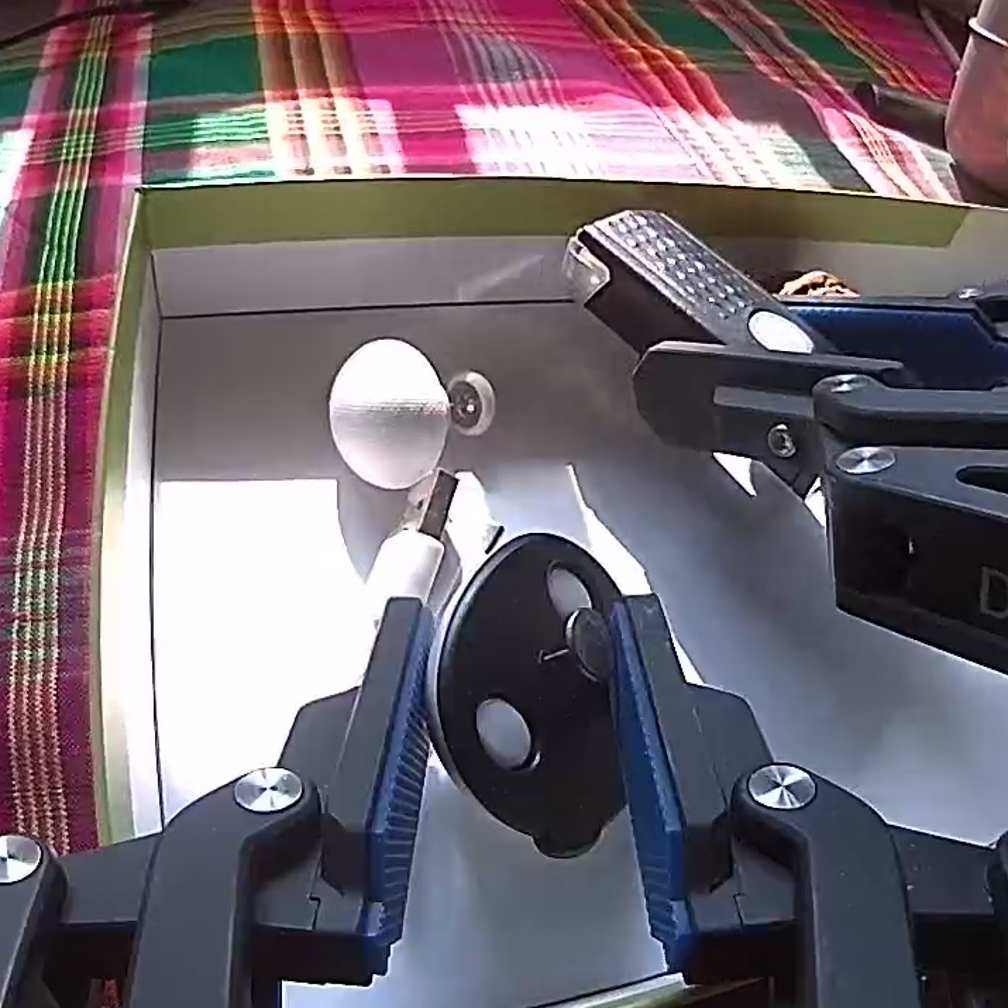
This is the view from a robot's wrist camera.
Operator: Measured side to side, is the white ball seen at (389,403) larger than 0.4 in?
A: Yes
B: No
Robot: A: Yes
